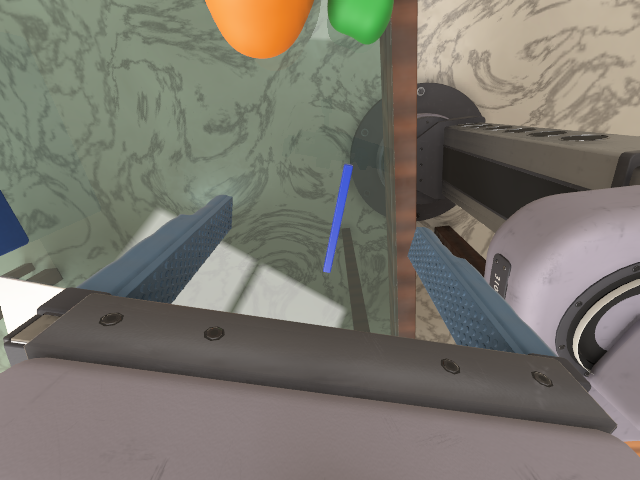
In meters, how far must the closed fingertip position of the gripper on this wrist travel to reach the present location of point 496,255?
0.187

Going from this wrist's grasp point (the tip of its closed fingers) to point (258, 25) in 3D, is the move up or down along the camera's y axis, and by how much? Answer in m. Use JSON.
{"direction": "up", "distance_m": 0.161}

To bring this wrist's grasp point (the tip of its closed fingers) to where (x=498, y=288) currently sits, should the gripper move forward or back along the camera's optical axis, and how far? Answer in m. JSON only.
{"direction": "forward", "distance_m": 0.075}

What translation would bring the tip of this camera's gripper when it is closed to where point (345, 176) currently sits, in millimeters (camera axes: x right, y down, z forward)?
(28, -67, 144)

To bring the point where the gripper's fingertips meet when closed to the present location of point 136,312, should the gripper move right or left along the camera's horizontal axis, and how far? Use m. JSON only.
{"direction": "left", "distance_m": 0.048}

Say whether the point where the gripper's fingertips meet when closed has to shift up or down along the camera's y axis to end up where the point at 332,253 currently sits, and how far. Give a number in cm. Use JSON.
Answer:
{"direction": "down", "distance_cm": 2.7}

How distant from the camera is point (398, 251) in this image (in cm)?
42.6

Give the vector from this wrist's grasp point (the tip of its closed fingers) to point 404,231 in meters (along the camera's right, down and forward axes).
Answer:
(0.117, -0.003, 0.205)

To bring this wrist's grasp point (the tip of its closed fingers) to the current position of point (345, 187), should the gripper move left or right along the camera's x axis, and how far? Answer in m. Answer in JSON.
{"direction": "right", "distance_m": 0.029}

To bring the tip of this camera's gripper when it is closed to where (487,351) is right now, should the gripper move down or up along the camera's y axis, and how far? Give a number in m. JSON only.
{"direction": "down", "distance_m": 0.040}

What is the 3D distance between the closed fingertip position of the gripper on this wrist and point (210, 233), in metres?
0.078

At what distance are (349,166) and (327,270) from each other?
5.69 inches

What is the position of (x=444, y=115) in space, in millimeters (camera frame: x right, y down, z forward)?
(418, -418, 981)

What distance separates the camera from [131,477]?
1.64 inches

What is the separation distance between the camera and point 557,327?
256mm

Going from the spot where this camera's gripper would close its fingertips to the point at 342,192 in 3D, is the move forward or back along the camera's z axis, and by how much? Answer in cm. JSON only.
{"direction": "forward", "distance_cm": 15.2}

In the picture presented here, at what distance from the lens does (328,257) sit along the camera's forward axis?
1.304 feet

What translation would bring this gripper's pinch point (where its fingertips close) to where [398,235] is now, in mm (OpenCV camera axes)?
(109, 3, 208)
